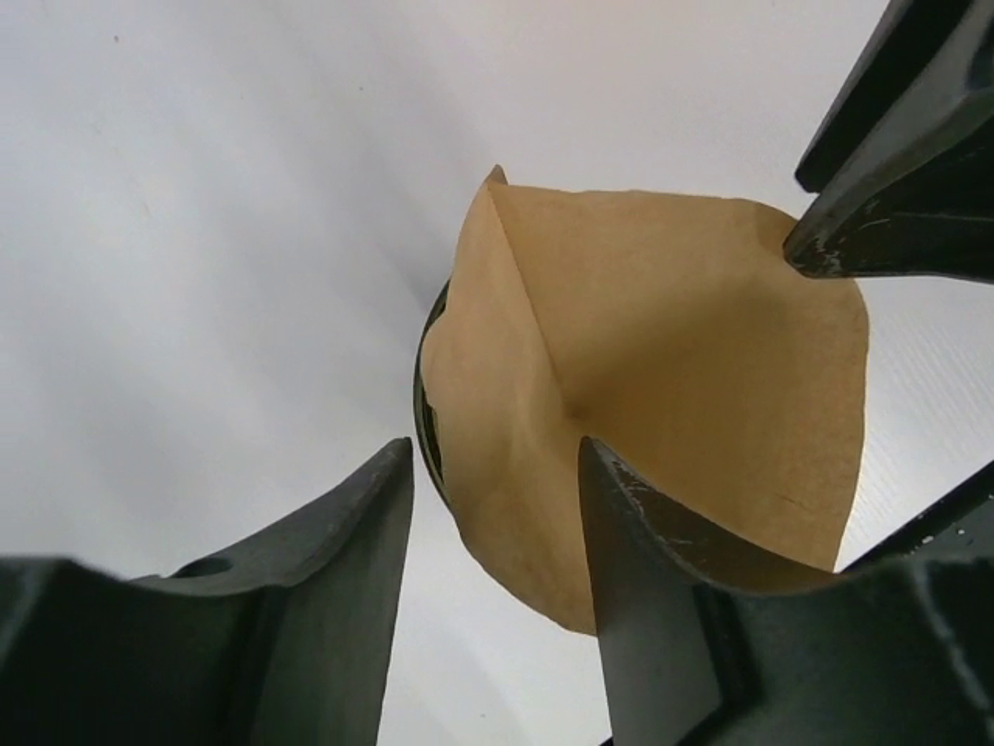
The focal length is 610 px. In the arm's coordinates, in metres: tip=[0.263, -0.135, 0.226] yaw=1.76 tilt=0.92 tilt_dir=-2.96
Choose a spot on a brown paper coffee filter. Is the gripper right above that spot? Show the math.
Brown paper coffee filter: at (643, 322)
Spot straight below the gripper: (494, 450)
Gap right in the picture ≈ 0.040 m
Gap up in the picture ≈ 0.032 m
Picture right, in the arm's axes = (cos(yaw), sin(yaw)) = (cos(1.76), sin(1.76)) = (-0.188, 0.982)
Picture up, in the arm's axes = (-sin(yaw), cos(yaw)) = (-0.982, -0.188)
Move = gap right · picture right + gap up · picture up = 0.040 · (-0.188, 0.982) + 0.032 · (-0.982, -0.188) = (-0.039, 0.033) m
Target = tip + move = (0.263, -0.135) + (-0.039, 0.033) = (0.224, -0.102) m
Length of the move = √((-0.039)² + 0.033²) = 0.051 m
Lined up (within 0.02 m)? 0.051 ≥ 0.02, so no
